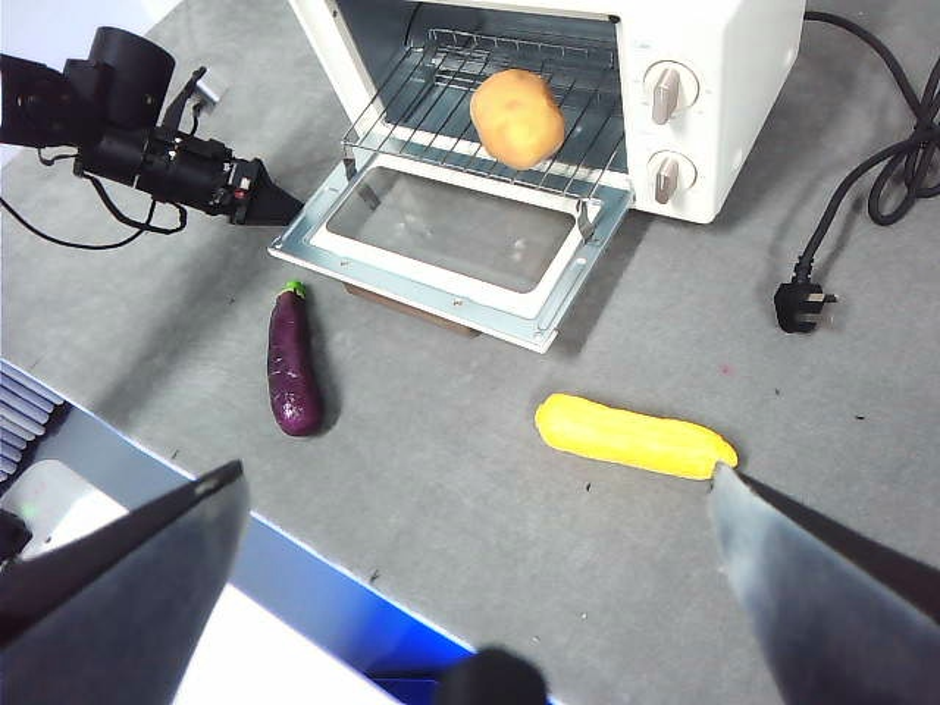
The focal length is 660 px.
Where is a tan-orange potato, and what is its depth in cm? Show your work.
Location: (517, 118)
Endpoints: (495, 74), (538, 161)
Apparent size = √((538 − 495)² + (161 − 74)²) = 97 px
True size ≈ 7.5 cm
Distance = focal length × true size / apparent size = 660 × 7.5 / 97 = 51.0 cm
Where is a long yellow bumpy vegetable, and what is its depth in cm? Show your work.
Location: (670, 447)
Endpoints: (534, 416), (737, 462)
Apparent size = √((737 − 534)² + (462 − 416)²) = 208 px
True size ≈ 13.5 cm
Distance = focal length × true size / apparent size = 660 × 13.5 / 208 = 42.8 cm
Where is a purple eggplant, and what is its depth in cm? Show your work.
Location: (291, 388)
Endpoints: (268, 363), (309, 356)
Apparent size = √((309 − 268)² + (363 − 356)²) = 42 px
True size ≈ 3.2 cm
Distance = focal length × true size / apparent size = 660 × 3.2 / 42 = 50.3 cm
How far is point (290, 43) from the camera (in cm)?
85.1
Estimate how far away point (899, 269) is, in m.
0.491
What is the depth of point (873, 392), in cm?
44.8
